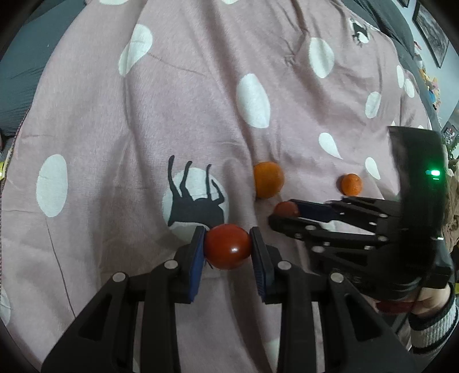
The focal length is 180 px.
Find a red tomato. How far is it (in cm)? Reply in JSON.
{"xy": [227, 246], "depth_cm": 9.6}
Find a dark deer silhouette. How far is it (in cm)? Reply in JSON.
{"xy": [196, 205], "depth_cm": 15.8}
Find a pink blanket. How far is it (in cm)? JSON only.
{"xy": [178, 120], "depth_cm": 15.1}
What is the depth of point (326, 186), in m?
0.258
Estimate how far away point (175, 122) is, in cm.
14.9
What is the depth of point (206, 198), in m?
0.165
